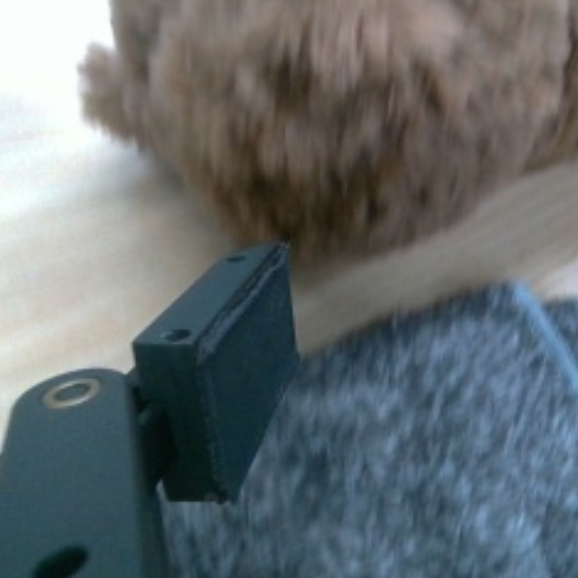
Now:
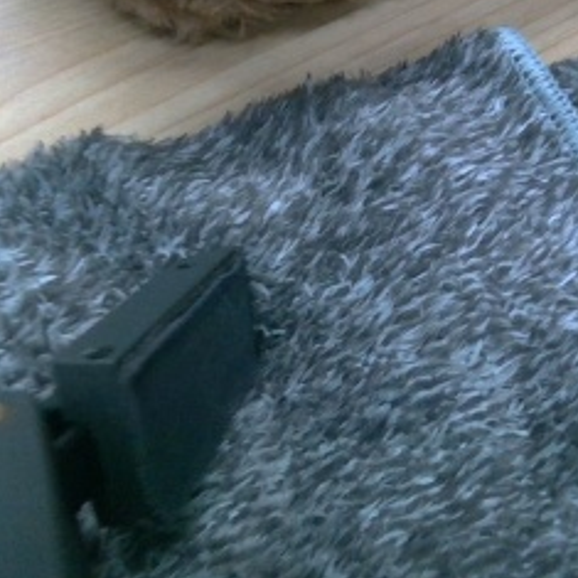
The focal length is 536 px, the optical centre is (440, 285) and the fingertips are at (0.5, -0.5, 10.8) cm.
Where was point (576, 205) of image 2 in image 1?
[568, 416]
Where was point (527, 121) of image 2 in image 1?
[534, 352]
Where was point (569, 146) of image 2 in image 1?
[560, 373]
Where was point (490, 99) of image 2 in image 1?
[510, 335]
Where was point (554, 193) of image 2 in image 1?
[553, 407]
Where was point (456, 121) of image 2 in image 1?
[488, 349]
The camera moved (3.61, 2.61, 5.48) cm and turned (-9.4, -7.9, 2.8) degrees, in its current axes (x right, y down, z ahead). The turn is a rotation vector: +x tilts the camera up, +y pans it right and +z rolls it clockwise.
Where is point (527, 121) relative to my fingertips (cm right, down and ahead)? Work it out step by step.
Match in image 1: (534, 352)
Lens distortion: small
Without the rotation = (534, 352) rotated by (9.4, 7.9, -2.8) degrees = (613, 258)
Parallax in y = 258 − 121 = 137 px
Pixels from centre = 258 − 285 = -27 px
Depth = (focal length × move down − pixels from centre × move ahead) / parallax = (536 × 2.61 − (-27) × 5.48) / 137 = (1398.96 − (-147.96)) / 137 = 1546.92 / 137 = 11.3 cm
Right of the camera = (x − centre x) × depth / focal length = (527 − 440) × 11.3 / 536 = 1.8 cm
Down from the camera = (y − centre y) × depth / focal length = (121 − 285) × 11.3 / 536 = -3.5 cm
Offset = (right, down, depth) − fingertips = (1.8, -3.5, 11.3) − (0.5, -0.5, 10.8) = (1.3, -3.0, 0.5) cm
Between the fingers? no
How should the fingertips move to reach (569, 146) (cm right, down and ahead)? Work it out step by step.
Match in image 1: (560, 373)
Lens distortion: small
Without the rotation = (560, 373) rotated by (9.4, 7.9, -2.8) degrees = (641, 278)
Parallax in y = 278 − 146 = 132 px
Pixels from centre = 278 − 285 = -7 px
Depth = (focal length × move down − pixels from centre × move ahead) / parallax = (536 × 2.61 − (-7) × 5.48) / 132 = (1398.96 − (-38.36)) / 132 = 1437.32 / 132 = 10.9 cm
Right of the camera = (x − centre x) × depth / focal length = (569 − 440) × 10.9 / 536 = 2.6 cm
Down from the camera = (y − centre y) × depth / focal length = (146 − 285) × 10.9 / 536 = -2.8 cm
Offset = (right, down, depth) − fingertips = (2.6, -2.8, 10.9) − (0.5, -0.5, 10.8) = (2.1, -2.3, 0.1) cm
Between the fingers? no
